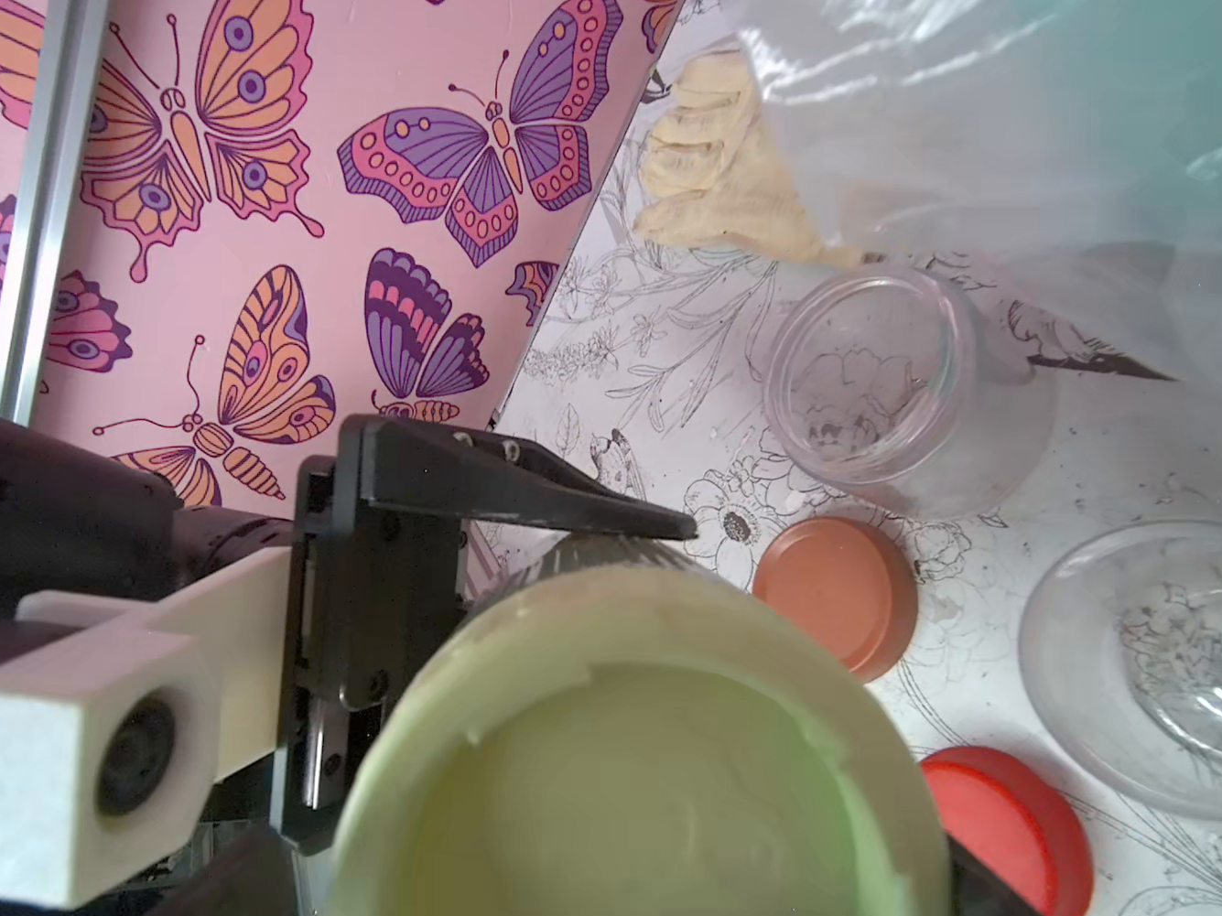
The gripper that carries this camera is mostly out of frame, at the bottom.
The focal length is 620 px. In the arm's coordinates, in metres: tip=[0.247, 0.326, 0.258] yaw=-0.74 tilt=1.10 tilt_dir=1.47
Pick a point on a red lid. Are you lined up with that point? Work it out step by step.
Red lid: pixel (1006, 814)
Going straight down, the gripper lands at: (589, 862)
Error right in the picture: about -0.013 m (measured parallel to the ground, though from here the point appears right of the landing spot)
Error up in the picture: about -0.006 m (measured parallel to the ground, though from here the point appears above the landing spot)
Picture right, in the arm's axes = (cos(yaw), sin(yaw)) = (cos(-0.74), sin(-0.74)) = (0.738, -0.674)
Picture up, in the arm's axes = (-sin(yaw), cos(yaw)) = (0.674, 0.738)
Move = error right * picture right + error up * picture up = -0.013 * (0.738, -0.674) + (-0.006) * (0.674, 0.738) = (-0.014, 0.004) m
Goal = tip + move = (0.247, 0.326) + (-0.014, 0.004) = (0.233, 0.330) m
Distance to move = sqrt((-0.014)^2 + 0.004^2) = 0.015 m
Lined up (within 0.02 m)? 0.015 < 0.02, so yes
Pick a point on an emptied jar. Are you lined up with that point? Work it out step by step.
Emptied jar: pixel (908, 411)
Going straight down, the gripper lands at: (589, 862)
Error right in the picture: about 0.005 m
Error up in the picture: about 0.121 m
Picture right, in the arm's axes = (cos(yaw), sin(yaw)) = (cos(-0.74), sin(-0.74)) = (0.738, -0.674)
Picture up, in the arm's axes = (-sin(yaw), cos(yaw)) = (0.674, 0.738)
Move = error right * picture right + error up * picture up = 0.005 * (0.738, -0.674) + 0.121 * (0.674, 0.738) = (0.085, 0.086) m
Goal = tip + move = (0.247, 0.326) + (0.085, 0.086) = (0.332, 0.412) m
Distance to move = sqrt(0.085^2 + 0.086^2) = 0.121 m
Lined up (within 0.02 m)? 0.121 >= 0.02, so no
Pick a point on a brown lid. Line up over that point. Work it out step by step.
Brown lid: pixel (835, 575)
Going straight down, the gripper lands at: (589, 862)
Error right in the picture: about -0.074 m (measured parallel to the ground, though from here the point appears right of the landing spot)
Error up in the picture: about 0.093 m
Picture right, in the arm's axes = (cos(yaw), sin(yaw)) = (cos(-0.74), sin(-0.74)) = (0.738, -0.674)
Picture up, in the arm's axes = (-sin(yaw), cos(yaw)) = (0.674, 0.738)
Move = error right * picture right + error up * picture up = -0.074 * (0.738, -0.674) + 0.093 * (0.674, 0.738) = (0.008, 0.119) m
Goal = tip + move = (0.247, 0.326) + (0.008, 0.119) = (0.255, 0.445) m
Distance to move = sqrt(0.008^2 + 0.119^2) = 0.119 m
Already lined up (within 0.02 m)? 0.119 >= 0.02, so no
